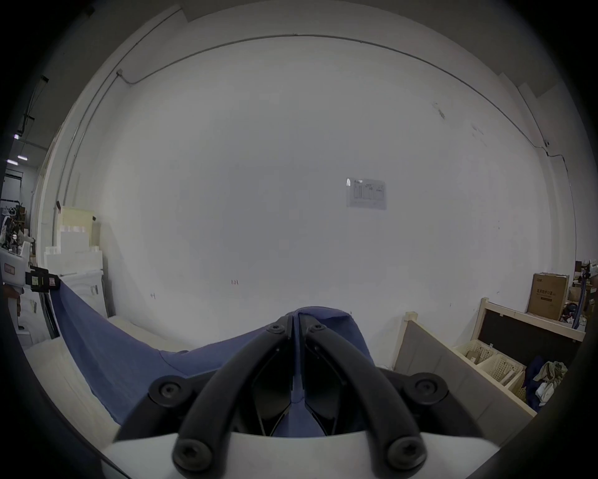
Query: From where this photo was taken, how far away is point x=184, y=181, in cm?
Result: 90.1 cm
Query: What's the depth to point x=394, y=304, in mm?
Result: 846 mm
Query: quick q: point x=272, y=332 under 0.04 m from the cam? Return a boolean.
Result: false
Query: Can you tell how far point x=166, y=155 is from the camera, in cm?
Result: 91.3 cm
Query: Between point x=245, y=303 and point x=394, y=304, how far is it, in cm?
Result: 80.9 cm
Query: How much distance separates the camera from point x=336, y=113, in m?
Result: 0.879 m
